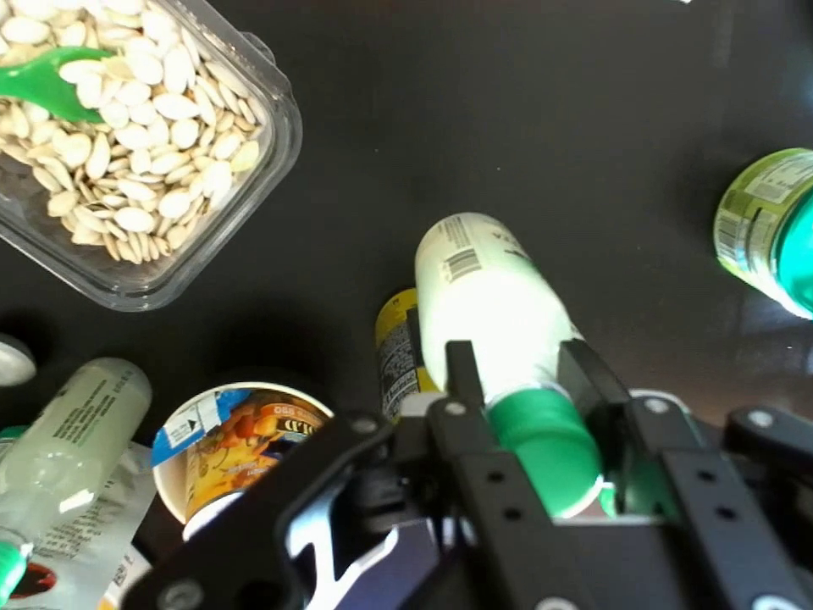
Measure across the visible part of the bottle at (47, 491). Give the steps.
Actual size ≈ 4.6 cm
Edge pixels: (5, 455), (77, 517)
Apparent size = √((77 − 5)² + (517 − 455)²) = 95 px
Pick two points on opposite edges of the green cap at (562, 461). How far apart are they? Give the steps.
Actual size ≈ 2.8 cm
Edge pixels: (515, 393), (590, 500)
Apparent size = √((590 − 515)² + (500 − 393)²) = 131 px
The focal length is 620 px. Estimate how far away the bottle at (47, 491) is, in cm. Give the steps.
Distance from the camera = focal length × actual size / apparent size = 620 × 4.6 / 95 = 30.0 cm
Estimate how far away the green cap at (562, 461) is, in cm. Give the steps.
Distance from the camera = focal length × actual size / apparent size = 620 × 2.8 / 131 = 13.3 cm
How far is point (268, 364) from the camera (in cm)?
40.0
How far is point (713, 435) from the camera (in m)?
0.126
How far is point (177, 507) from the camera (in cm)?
35.9
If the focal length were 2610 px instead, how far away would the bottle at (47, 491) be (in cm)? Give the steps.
Distance from the camera = focal length × actual size / apparent size = 2610 × 4.6 / 95 = 126.4 cm
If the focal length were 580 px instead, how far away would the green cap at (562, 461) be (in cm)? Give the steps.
Distance from the camera = focal length × actual size / apparent size = 580 × 2.8 / 131 = 12.4 cm
